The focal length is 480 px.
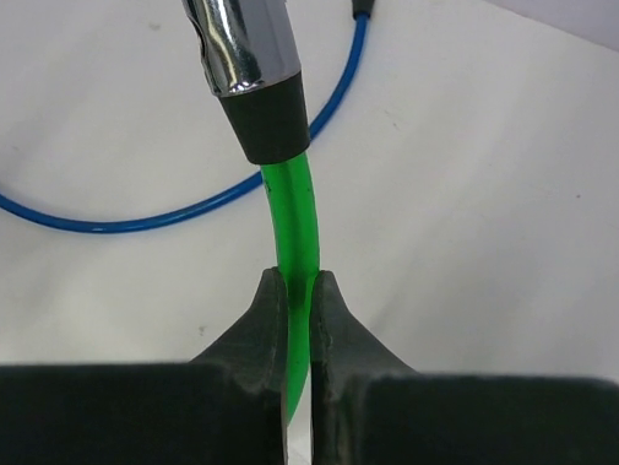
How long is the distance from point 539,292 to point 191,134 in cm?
35.1

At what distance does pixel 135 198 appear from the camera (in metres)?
0.47

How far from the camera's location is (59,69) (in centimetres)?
54.6

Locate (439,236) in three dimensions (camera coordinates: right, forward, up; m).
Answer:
(0.110, 0.408, -0.003)

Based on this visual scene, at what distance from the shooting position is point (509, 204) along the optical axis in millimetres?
409

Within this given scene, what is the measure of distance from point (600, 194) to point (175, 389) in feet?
1.47

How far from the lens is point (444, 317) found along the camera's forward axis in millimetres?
383

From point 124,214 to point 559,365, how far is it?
0.40m

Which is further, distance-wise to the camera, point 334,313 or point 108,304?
point 108,304

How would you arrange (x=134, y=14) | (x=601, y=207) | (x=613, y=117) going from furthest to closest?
(x=134, y=14), (x=613, y=117), (x=601, y=207)

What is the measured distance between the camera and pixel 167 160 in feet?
1.56

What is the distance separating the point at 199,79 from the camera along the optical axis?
51.0 cm

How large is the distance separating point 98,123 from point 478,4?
41.9cm

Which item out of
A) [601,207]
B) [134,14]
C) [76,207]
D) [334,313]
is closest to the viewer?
[334,313]

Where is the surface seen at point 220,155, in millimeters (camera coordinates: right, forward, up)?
(-88, 470, 76)

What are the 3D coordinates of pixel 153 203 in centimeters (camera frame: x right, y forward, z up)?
(-15.0, 46.1, 2.9)

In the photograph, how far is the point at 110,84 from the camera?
526 mm

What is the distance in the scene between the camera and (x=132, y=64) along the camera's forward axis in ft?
1.74

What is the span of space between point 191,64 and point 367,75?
192 millimetres

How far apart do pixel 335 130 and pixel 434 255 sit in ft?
0.50

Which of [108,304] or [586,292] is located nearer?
[586,292]

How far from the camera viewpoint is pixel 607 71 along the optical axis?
442mm

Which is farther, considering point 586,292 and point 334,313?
point 586,292
